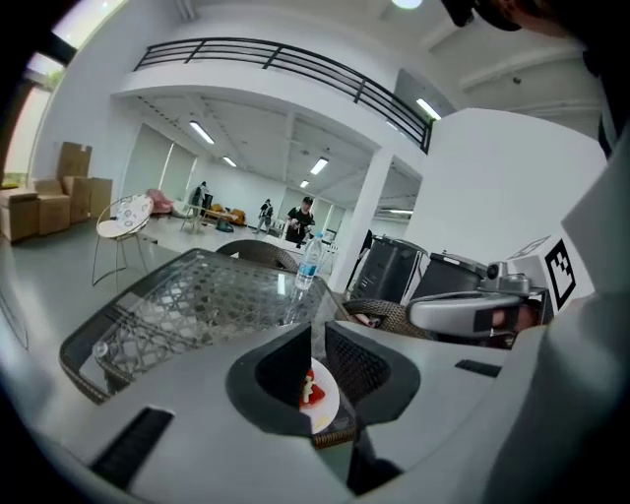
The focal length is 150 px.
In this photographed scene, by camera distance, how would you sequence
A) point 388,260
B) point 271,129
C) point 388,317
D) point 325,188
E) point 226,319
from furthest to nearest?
point 325,188 > point 271,129 > point 388,260 > point 388,317 > point 226,319

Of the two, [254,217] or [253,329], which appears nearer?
[253,329]

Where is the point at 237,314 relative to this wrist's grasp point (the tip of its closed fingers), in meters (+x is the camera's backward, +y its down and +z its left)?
(-0.215, 0.104, 0.200)

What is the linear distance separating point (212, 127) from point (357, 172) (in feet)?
12.520

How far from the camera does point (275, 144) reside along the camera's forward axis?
309.7cm

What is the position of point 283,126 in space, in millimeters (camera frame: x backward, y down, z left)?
(-2308, -2365, 606)

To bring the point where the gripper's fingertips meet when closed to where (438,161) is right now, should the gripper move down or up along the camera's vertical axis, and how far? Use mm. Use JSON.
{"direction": "up", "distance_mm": 1523}

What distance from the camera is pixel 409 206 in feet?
13.327

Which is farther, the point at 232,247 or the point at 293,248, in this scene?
the point at 293,248

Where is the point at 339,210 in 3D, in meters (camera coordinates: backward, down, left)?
(-5.260, -1.477, -0.845)

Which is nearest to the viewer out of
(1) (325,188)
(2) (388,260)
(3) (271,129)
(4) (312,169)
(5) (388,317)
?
(5) (388,317)

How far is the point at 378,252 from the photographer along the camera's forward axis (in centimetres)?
163.1

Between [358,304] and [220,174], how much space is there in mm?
6436

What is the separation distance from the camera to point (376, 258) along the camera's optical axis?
163.5 cm

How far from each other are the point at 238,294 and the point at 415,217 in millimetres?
2733

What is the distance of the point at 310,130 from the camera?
90.23 inches

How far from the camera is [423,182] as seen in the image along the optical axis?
82.95 inches

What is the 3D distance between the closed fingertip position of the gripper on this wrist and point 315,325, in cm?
31.5

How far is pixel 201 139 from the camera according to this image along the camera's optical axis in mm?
3311

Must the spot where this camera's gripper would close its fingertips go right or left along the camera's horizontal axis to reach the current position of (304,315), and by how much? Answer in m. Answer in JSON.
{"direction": "left", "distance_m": 0.041}

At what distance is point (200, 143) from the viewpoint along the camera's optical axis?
11.970 feet

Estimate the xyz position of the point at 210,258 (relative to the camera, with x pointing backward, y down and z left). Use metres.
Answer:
(-0.518, 0.031, 0.420)

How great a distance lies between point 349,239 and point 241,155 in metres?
4.837

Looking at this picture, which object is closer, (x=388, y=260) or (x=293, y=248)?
(x=388, y=260)

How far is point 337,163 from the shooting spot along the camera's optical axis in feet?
10.882

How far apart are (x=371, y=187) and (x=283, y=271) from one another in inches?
74.10

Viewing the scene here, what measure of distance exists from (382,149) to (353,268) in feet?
6.079
